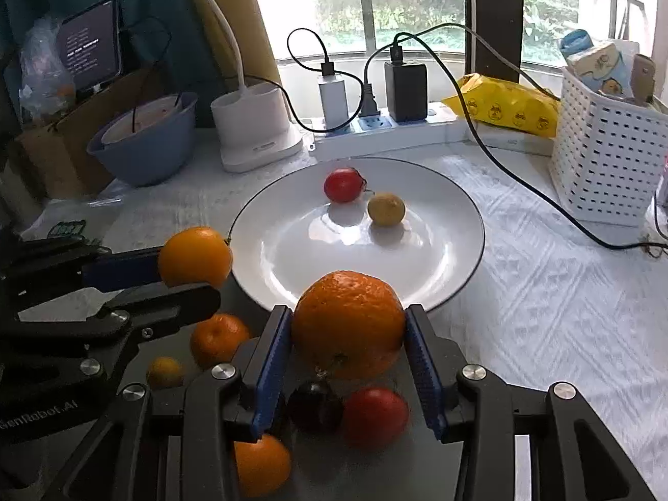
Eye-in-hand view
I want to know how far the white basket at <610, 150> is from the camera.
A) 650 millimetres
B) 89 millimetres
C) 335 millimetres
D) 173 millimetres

D) 173 millimetres

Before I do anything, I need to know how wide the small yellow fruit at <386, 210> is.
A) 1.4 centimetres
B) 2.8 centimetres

B) 2.8 centimetres

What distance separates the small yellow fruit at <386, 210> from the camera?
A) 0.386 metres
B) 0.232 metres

B) 0.232 metres

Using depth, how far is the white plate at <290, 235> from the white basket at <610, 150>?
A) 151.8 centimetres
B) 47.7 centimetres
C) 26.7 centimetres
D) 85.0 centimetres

C) 26.7 centimetres

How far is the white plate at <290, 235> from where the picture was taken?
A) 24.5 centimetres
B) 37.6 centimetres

A) 24.5 centimetres

